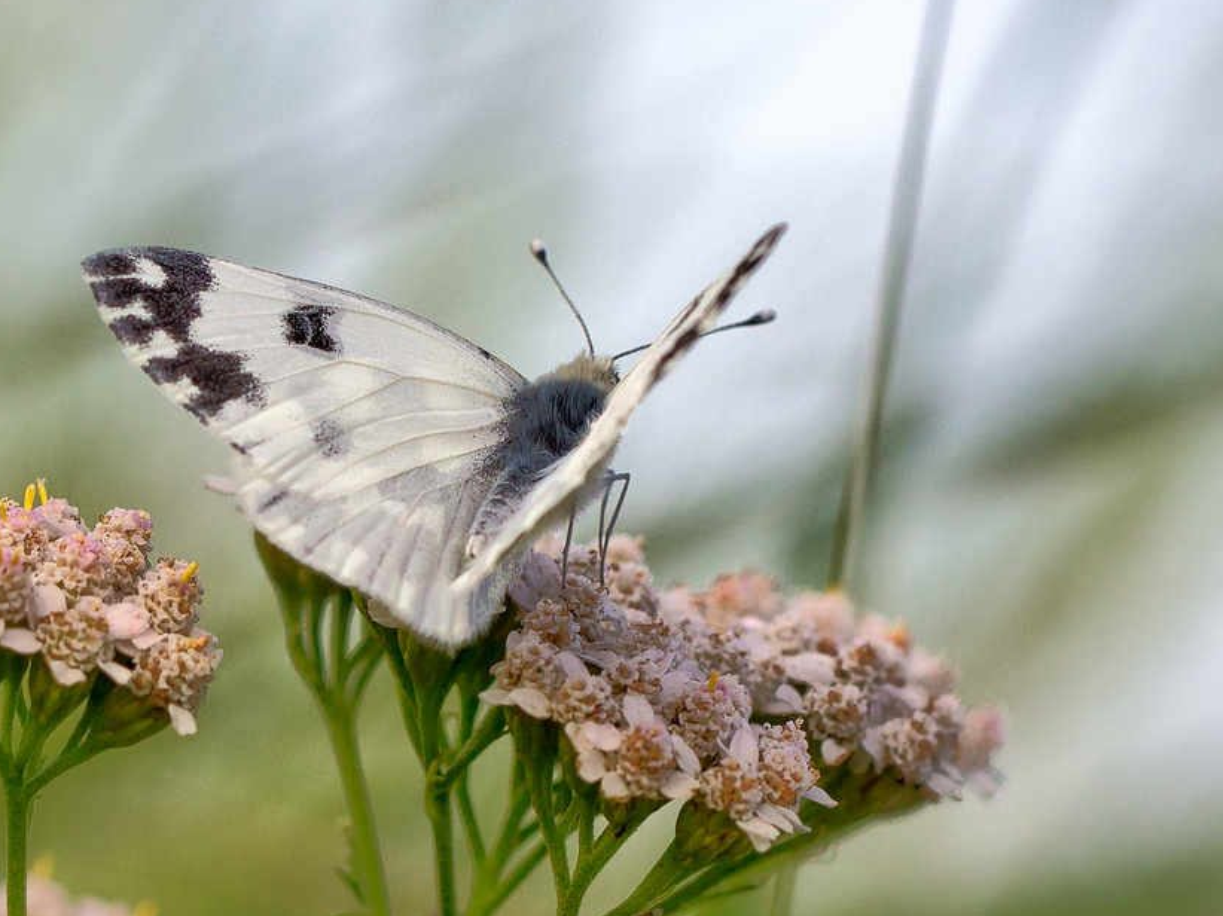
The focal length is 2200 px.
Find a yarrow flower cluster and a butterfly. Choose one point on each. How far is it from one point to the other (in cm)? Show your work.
Yarrow flower cluster: pixel (728, 690), depth: about 11.8 cm
Butterfly: pixel (386, 423), depth: about 13.3 cm
Difference across the image: about 2.6 cm
Depth difference = 13.3 - 11.8 = 1.5 cm
Distance = sqrt(difference across the image^2 + depth difference^2) = sqrt(2.6^2 + 1.5^2) = 3.0 cm
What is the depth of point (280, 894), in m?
0.175
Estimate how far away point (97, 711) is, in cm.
11.5
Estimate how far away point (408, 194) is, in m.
0.200
